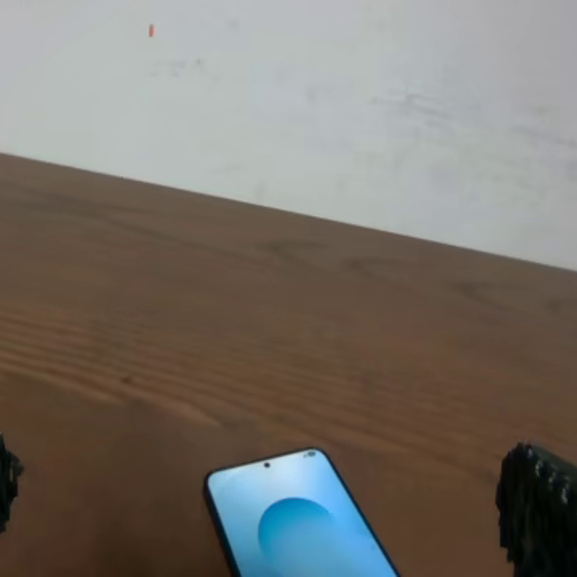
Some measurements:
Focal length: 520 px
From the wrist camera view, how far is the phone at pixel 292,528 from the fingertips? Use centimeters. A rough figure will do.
18
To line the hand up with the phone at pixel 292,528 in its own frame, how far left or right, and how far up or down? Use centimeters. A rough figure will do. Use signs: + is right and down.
2, 15
